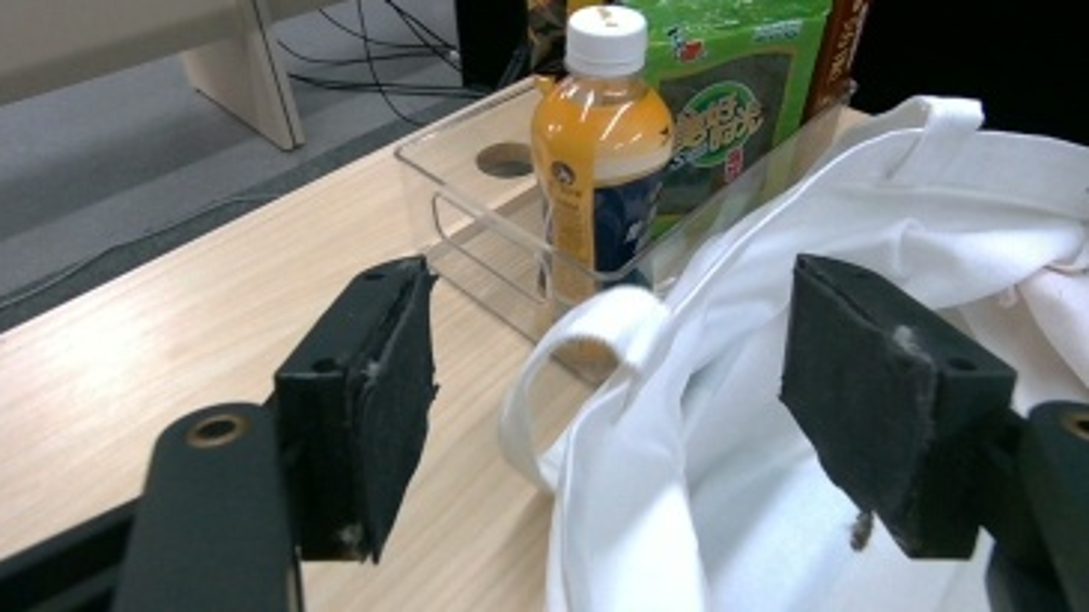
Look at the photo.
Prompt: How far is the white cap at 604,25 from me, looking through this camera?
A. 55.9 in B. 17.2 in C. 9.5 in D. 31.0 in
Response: C

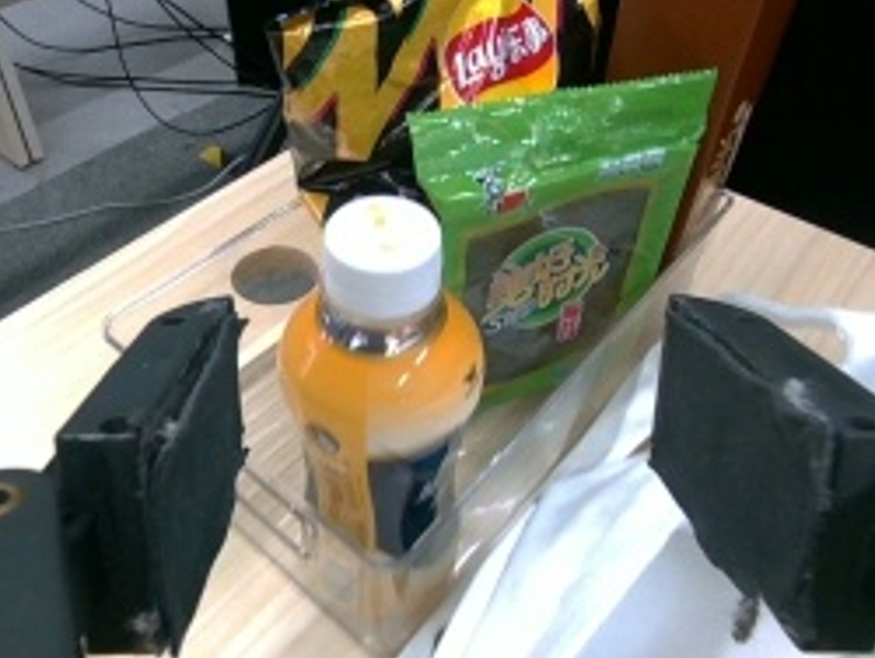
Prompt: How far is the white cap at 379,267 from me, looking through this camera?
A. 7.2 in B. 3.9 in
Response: A

